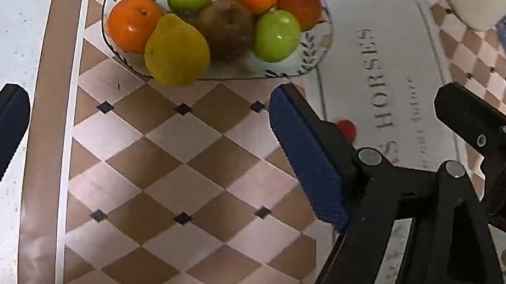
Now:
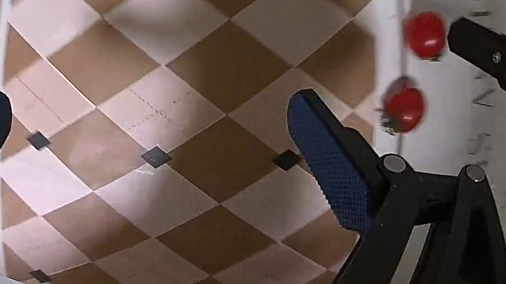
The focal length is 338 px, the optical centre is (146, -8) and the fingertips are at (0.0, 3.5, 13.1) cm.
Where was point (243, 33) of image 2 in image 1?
[231, 142]
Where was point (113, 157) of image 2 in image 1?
[154, 221]
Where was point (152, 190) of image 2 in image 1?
[181, 240]
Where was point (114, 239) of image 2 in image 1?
[155, 277]
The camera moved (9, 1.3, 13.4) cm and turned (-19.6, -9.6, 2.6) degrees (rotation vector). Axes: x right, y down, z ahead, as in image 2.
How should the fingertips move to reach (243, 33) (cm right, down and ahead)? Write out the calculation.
Match in image 1: (231, 142)
Lens distortion: too large to triangulate
Depth ≈ 20.6 cm
Right of the camera ≈ 6.1 cm
Down from the camera ≈ 2.6 cm
From the fingertips = (right, down, depth) − fingertips = (6.1, 2.6, 20.6) − (0.0, 3.5, 13.1) = (6.1, -0.9, 7.5) cm
Would closing now pinch that exact spot? no
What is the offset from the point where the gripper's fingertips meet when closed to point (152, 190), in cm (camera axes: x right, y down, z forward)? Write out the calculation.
Match in image 1: (181, 240)
Lens distortion: too large to triangulate
Depth ≈ 19.2 cm
Right of the camera ≈ 0.4 cm
Down from the camera ≈ 12.9 cm
From the fingertips = (right, down, depth) − fingertips = (0.4, 12.9, 19.2) − (0.0, 3.5, 13.1) = (0.4, 9.4, 6.1) cm
Would closing now pinch that exact spot? no
